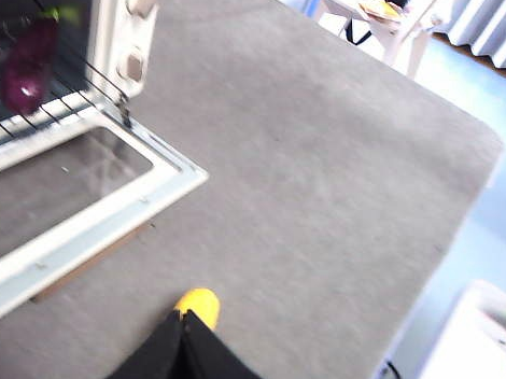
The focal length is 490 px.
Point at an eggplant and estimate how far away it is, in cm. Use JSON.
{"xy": [28, 65], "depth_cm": 45.7}
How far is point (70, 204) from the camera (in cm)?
50.8
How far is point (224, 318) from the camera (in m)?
0.46
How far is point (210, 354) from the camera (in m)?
0.10
